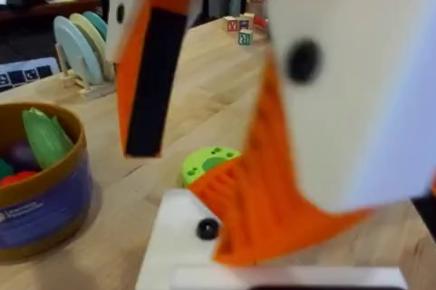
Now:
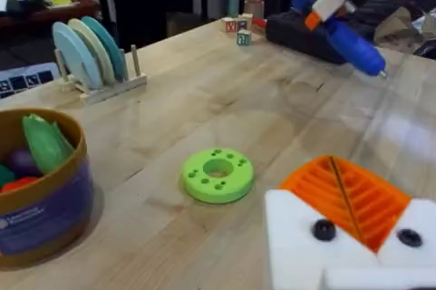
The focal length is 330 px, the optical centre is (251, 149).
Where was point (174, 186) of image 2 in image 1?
[173, 183]
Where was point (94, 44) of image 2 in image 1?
[95, 40]
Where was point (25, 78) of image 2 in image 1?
[24, 72]
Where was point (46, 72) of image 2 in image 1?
[45, 67]
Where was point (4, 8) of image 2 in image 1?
[4, 1]
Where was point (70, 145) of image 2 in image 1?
[69, 140]
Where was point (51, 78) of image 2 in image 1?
[50, 73]
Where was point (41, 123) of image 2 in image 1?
[41, 118]
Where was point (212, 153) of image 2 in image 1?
[212, 151]
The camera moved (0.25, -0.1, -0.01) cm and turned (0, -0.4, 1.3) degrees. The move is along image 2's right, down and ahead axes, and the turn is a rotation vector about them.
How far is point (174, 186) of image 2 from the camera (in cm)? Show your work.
In image 1: (173, 183)
Lens distortion: small
Without the rotation = (173, 183) rotated by (0, 0.4, -1.3) degrees = (176, 185)
Parallax in x = 176 - 174 = 2 px, too small to triangulate
Depth by eye ≈ 40.7 cm
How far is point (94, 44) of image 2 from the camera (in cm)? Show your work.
In image 1: (95, 40)
Lens distortion: small
Without the rotation = (95, 40) rotated by (0, 0.4, -1.3) degrees = (95, 44)
Parallax in x = 95 - 94 = 1 px, too small to triangulate
Depth by eye ≈ 51.6 cm
